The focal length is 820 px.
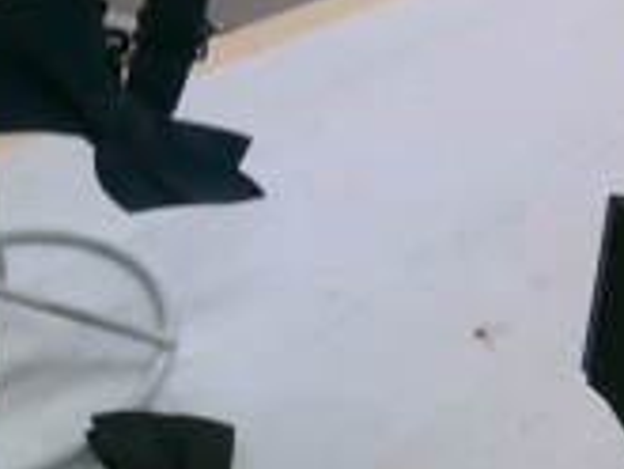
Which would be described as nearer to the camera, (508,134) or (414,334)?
(414,334)

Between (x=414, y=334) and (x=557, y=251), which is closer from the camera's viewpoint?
(x=414, y=334)

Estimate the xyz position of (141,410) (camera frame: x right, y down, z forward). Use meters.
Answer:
(-0.056, 0.058, 0.267)

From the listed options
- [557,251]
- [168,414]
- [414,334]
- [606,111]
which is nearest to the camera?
[168,414]

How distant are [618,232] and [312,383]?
20.5 centimetres

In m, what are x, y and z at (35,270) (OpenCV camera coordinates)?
(-0.119, 0.016, 0.341)

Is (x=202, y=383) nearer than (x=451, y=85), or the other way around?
(x=202, y=383)

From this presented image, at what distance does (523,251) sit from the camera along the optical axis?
35.6 centimetres

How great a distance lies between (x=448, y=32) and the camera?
20.67 inches

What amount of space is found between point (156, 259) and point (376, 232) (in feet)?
0.315

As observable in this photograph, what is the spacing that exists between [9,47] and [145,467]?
13.3 cm

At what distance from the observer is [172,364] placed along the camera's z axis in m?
0.302

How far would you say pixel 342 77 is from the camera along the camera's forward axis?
1.568 ft

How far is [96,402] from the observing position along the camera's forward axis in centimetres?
28.6

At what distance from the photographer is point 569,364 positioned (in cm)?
30.7

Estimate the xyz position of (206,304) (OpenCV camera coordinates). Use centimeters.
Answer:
(-4.3, 2.8, 32.8)

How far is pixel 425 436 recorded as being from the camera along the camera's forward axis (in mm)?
280

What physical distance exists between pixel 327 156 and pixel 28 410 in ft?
0.642

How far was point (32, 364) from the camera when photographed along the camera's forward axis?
0.299 m

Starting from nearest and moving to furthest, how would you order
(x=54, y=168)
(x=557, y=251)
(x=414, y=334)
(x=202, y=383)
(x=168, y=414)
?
(x=168, y=414)
(x=202, y=383)
(x=414, y=334)
(x=557, y=251)
(x=54, y=168)

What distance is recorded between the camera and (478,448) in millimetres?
277

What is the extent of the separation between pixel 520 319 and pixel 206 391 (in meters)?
0.122

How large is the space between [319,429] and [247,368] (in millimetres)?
37
